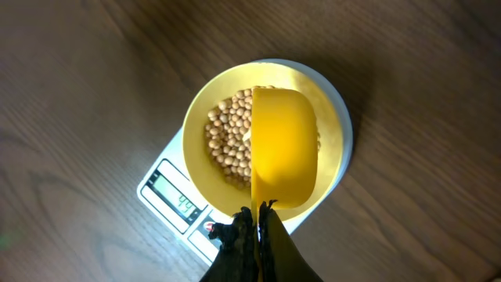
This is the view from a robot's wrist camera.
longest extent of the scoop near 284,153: 5.6 cm.
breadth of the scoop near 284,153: 3.1 cm.
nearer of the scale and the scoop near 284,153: The scoop.
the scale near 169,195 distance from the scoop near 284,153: 19.6 cm.
